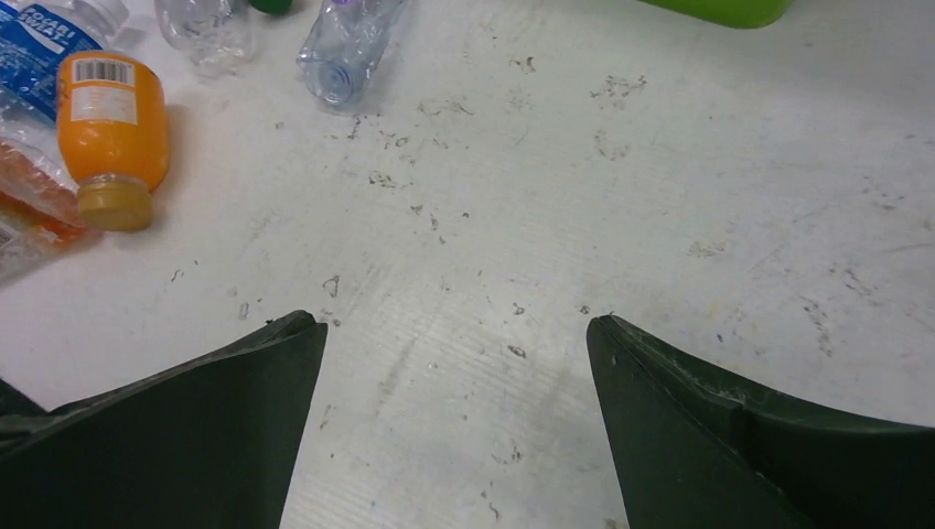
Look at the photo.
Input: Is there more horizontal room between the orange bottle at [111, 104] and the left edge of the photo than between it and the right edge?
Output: No.
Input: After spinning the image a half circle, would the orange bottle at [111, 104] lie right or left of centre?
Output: Right.
